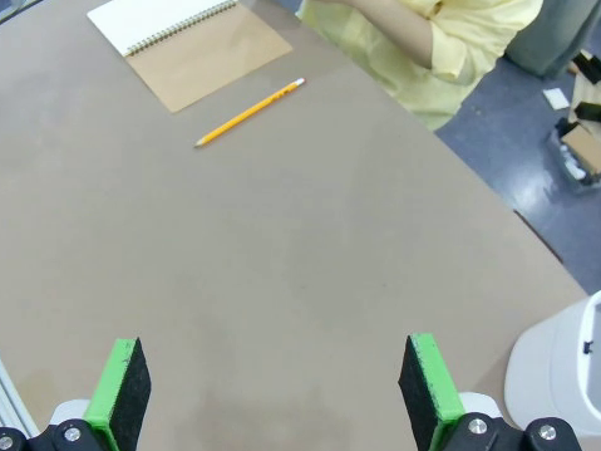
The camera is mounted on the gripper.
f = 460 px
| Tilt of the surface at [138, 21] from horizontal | 1° |
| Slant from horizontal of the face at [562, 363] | 87° |
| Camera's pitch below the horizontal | 64° |
